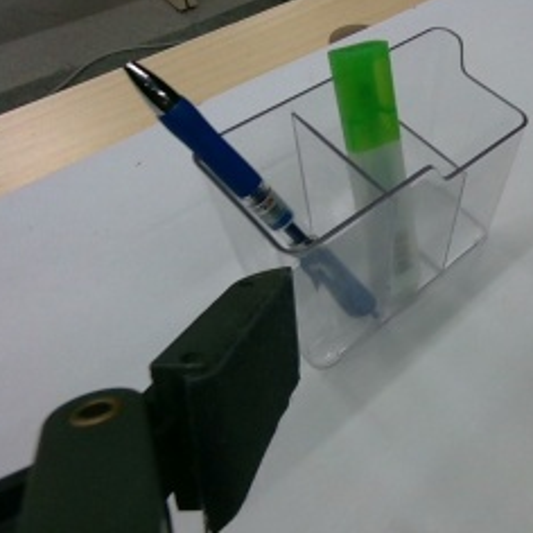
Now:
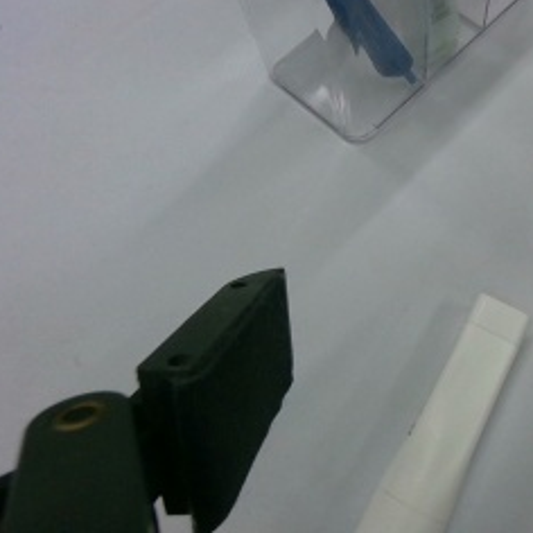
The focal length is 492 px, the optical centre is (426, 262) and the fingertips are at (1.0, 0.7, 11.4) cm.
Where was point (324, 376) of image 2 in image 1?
out of view
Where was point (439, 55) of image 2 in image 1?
[400, 297]
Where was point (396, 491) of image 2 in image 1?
out of view
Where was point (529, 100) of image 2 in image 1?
[476, 340]
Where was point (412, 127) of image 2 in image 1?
[371, 357]
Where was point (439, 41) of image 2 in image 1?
[401, 288]
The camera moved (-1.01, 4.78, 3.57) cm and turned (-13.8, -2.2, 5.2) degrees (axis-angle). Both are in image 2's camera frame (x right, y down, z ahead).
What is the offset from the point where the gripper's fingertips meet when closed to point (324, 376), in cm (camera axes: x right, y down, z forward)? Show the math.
Same point in image 1: out of view, so can't triangulate
Depth by eye ≈ 17.6 cm
Right of the camera = (x − centre x) × depth / focal length = (324 − 426) × 17.6 / 492 = -3.6 cm
Down from the camera = (y − centre y) × depth / focal length = (376 − 262) × 17.6 / 492 = 4.1 cm
From the fingertips = (right, down, depth) − fingertips = (-3.6, 4.1, 17.6) − (1.0, 0.7, 11.4) = (-4.6, 3.4, 6.2) cm
Between the fingers? no
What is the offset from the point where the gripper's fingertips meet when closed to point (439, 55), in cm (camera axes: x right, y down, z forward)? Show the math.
Same point in image 1: (400, 297)
Lens distortion: small
With the camera's turn undone = (400, 297) rotated by (13.8, 2.2, -5.2) degrees = (417, 179)
Disparity in y = 179 − 55 = 124 px
Pixels from centre = 179 − 262 = -83 px
Depth = (focal length × move down − pixels from centre × move ahead) / disparity = (492 × 4.78 − (-83) × 3.57) / 124 = (2351.76 − (-296.31)) / 124 = 2648.07 / 124 = 21.4 cm
Right of the camera = (x − centre x) × depth / focal length = (439 − 426) × 21.4 / 492 = 0.6 cm
Down from the camera = (y − centre y) × depth / focal length = (55 − 262) × 21.4 / 492 = -9.0 cm
From the fingertips = (right, down, depth) − fingertips = (0.6, -9.0, 21.4) − (1.0, 0.7, 11.4) = (-0.4, -9.7, 10.0) cm
Between the fingers? no
